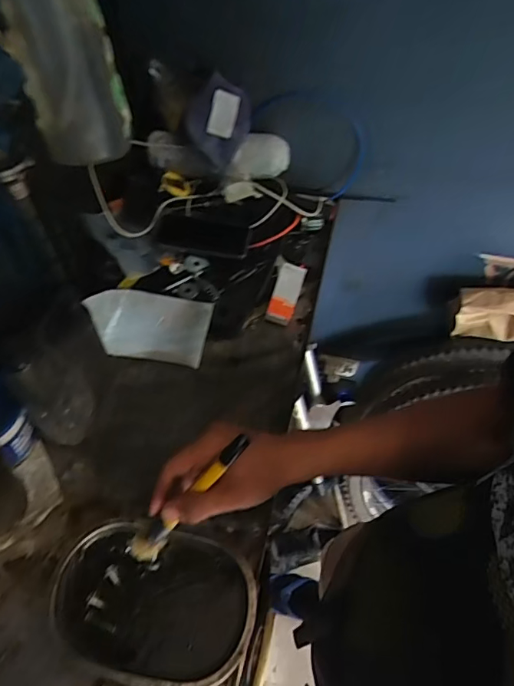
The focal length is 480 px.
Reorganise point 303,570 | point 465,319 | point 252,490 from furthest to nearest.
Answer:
1. point 303,570
2. point 465,319
3. point 252,490

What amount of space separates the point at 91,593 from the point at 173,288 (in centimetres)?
42.7

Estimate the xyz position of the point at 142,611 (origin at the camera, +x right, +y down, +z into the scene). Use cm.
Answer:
(-12.7, 29.7, 53.6)

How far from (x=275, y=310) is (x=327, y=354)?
0.652 m

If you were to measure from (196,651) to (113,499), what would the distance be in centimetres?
20.1

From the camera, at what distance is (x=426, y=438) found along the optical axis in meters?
0.461

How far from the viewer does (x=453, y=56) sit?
0.681 metres

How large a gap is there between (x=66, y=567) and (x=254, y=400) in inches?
12.08

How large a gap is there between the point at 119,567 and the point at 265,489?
230 mm

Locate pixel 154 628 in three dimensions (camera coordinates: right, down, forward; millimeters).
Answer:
(-112, 311, 528)

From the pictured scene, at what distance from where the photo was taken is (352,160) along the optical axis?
2.952 ft

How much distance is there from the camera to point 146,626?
52.8 centimetres

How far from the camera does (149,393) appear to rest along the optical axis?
0.686m

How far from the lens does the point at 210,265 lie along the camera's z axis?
770 mm

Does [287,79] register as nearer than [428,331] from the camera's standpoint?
Yes

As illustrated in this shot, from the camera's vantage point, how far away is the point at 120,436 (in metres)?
0.649

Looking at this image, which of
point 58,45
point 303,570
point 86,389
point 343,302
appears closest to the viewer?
point 58,45

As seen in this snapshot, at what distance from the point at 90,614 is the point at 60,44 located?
534 mm

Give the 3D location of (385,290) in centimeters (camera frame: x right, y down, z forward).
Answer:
(30.4, -12.4, 114.4)

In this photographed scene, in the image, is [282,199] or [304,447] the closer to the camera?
[304,447]

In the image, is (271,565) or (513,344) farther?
(271,565)

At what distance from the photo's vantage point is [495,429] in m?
0.451

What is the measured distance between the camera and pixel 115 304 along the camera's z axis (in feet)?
2.322
